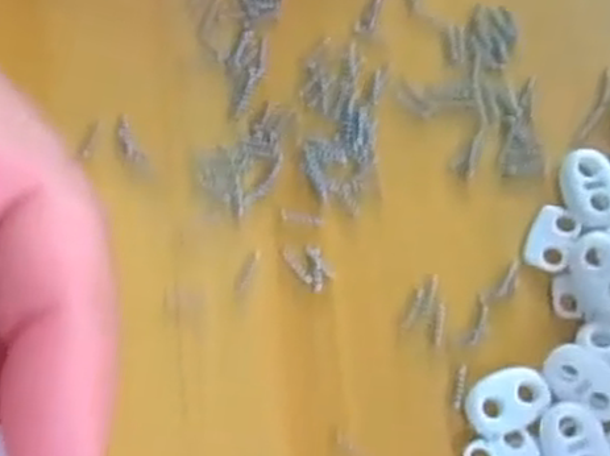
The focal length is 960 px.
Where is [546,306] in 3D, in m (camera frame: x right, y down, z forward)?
(0.064, 0.021, 0.261)

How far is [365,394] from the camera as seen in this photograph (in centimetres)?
24.7

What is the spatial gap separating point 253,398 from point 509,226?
3.34 inches

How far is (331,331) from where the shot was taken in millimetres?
252

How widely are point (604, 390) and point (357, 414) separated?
6.3cm

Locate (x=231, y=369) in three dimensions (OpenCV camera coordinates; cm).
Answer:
(-1.9, 3.6, 24.4)

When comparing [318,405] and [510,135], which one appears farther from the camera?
[510,135]

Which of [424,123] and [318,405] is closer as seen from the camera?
[318,405]

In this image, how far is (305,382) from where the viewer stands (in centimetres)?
24.6

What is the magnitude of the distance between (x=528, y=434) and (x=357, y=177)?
81 mm

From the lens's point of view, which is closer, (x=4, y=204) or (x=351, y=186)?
(x=4, y=204)

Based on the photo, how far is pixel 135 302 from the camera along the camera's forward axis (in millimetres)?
248

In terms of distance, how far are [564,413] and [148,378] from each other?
0.106 m

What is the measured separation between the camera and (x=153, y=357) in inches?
9.54

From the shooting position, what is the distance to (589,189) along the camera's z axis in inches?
10.56

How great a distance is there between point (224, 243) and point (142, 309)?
2.8 centimetres

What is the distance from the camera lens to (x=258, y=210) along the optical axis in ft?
0.849

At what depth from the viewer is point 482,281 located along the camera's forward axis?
26.0cm

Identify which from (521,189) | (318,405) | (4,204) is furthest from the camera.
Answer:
(521,189)

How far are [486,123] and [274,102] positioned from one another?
6.0cm

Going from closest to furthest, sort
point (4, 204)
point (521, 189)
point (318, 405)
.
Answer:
point (4, 204) → point (318, 405) → point (521, 189)

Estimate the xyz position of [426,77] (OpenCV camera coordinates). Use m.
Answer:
(0.034, -0.043, 0.278)

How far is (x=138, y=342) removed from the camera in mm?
243
